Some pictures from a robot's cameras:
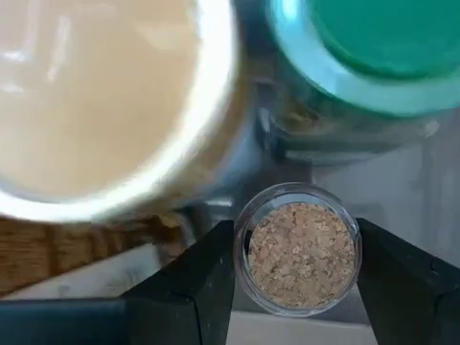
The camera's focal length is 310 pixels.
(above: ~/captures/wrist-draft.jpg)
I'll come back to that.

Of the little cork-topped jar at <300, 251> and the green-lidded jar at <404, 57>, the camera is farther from the little cork-topped jar.
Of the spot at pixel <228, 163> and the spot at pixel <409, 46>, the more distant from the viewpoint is the spot at pixel <228, 163>.
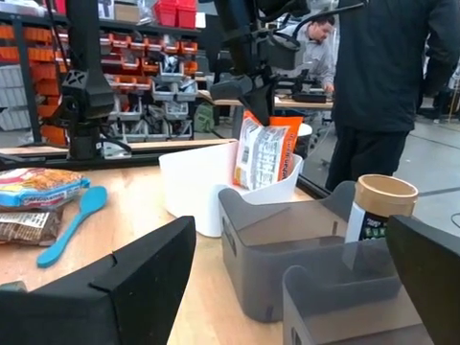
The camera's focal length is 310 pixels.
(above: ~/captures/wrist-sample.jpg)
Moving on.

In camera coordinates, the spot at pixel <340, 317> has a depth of 25.5 cm.
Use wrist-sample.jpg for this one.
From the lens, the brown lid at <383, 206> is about 28.1 cm away.
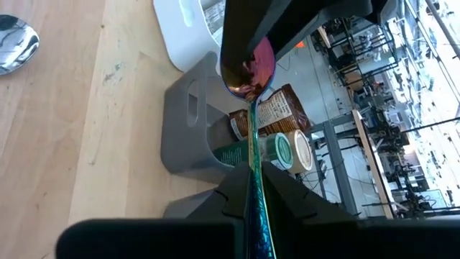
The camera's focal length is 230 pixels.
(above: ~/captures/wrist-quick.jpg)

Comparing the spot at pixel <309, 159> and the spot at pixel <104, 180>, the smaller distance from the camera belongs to the spot at pixel <104, 180>.
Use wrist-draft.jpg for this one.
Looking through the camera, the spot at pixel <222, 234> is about 9.3 cm away.
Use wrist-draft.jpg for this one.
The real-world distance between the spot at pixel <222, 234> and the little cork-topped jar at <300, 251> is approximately 2.4 cm.
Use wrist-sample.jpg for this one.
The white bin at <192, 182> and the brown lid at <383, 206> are 22.5 cm apart.
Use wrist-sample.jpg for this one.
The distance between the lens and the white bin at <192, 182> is 39.6 cm.
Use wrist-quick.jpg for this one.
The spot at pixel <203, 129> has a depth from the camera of 21.9 cm.
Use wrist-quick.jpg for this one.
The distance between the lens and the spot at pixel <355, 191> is 233.3 cm.
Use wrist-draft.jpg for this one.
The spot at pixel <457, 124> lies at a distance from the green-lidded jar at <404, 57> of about 13.4 cm.
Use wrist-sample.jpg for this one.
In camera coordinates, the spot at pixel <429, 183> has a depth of 294.3 cm.
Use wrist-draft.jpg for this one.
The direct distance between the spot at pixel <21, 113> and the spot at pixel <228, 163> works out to 4.4 cm.
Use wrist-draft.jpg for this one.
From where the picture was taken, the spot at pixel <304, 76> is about 4.9 cm away.
